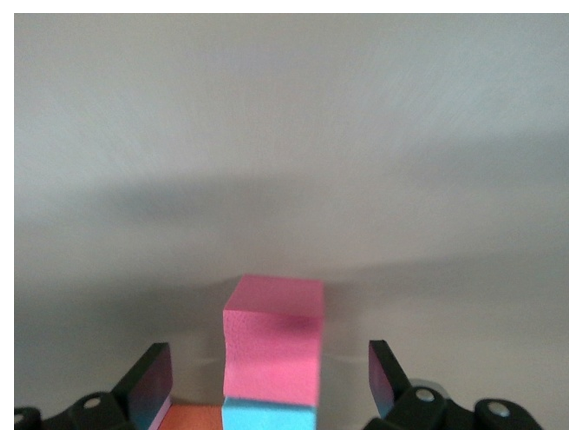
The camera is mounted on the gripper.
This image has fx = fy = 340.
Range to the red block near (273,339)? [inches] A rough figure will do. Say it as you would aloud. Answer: eight inches
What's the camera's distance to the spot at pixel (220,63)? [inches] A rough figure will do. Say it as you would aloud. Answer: nine inches
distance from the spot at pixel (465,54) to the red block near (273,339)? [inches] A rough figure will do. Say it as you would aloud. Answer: eight inches
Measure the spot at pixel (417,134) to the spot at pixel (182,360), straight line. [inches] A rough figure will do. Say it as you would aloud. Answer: ten inches
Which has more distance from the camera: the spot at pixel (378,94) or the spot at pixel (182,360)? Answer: the spot at pixel (182,360)
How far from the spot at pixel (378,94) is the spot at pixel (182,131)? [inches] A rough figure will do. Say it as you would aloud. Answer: five inches
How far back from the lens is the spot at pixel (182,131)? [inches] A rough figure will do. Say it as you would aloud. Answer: nine inches
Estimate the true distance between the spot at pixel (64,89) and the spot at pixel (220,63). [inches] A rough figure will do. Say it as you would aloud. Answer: five inches
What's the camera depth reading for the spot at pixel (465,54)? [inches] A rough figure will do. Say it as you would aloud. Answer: eight inches
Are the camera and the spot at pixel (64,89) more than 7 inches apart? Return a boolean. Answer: true
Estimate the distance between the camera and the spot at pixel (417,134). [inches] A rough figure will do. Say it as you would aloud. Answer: nine inches
